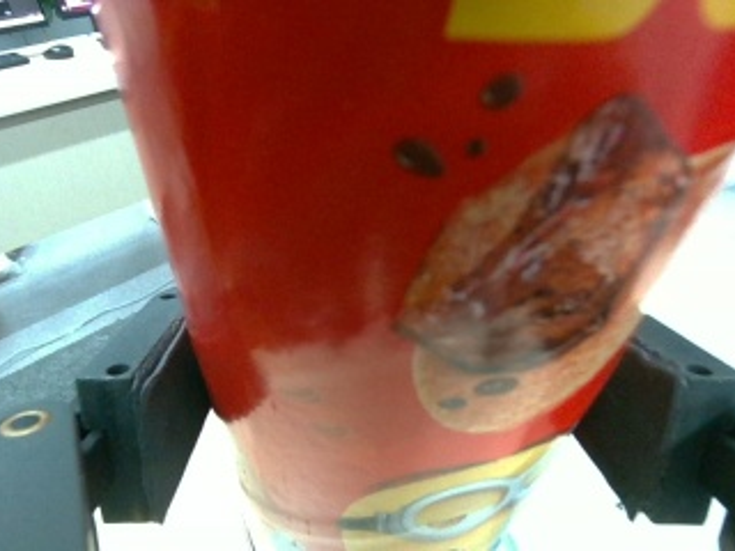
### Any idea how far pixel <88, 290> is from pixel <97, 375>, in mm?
It comes to 1908 millimeters.

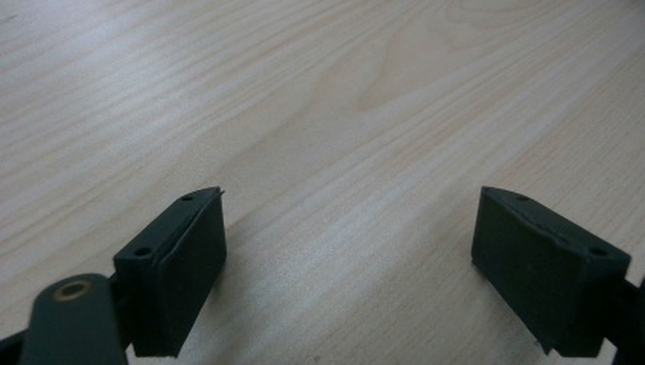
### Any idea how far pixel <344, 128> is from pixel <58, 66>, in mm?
It comes to 132 millimeters.

